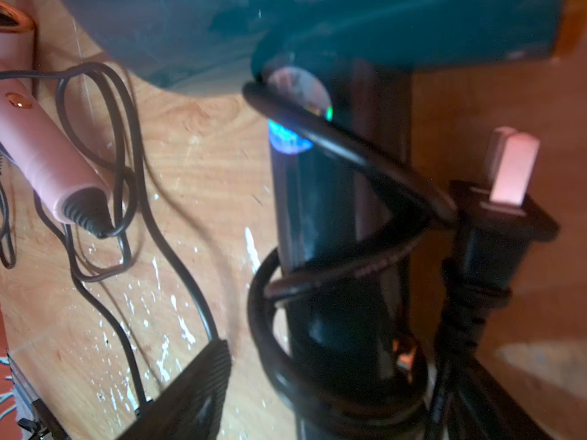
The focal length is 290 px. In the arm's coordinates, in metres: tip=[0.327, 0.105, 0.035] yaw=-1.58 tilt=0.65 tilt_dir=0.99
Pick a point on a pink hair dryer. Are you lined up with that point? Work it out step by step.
Pink hair dryer: pixel (11, 116)
Spot straight below the gripper: (335, 353)
Error right in the picture ≈ -0.266 m
Error up in the picture ≈ 0.083 m
Picture right, in the arm's axes = (cos(yaw), sin(yaw)) = (cos(-1.58), sin(-1.58)) = (-0.009, -1.000)
Picture up, in the arm's axes = (-sin(yaw), cos(yaw)) = (1.000, -0.009)
Move = error right · picture right + error up · picture up = -0.266 · (-0.009, -1.000) + 0.083 · (1.000, -0.009) = (0.085, 0.265) m
Target = tip + move = (0.327, 0.105) + (0.085, 0.265) = (0.412, 0.370) m
Length of the move = √(0.085² + 0.265²) = 0.278 m
Lined up (within 0.02 m)? 0.278 ≥ 0.02, so no
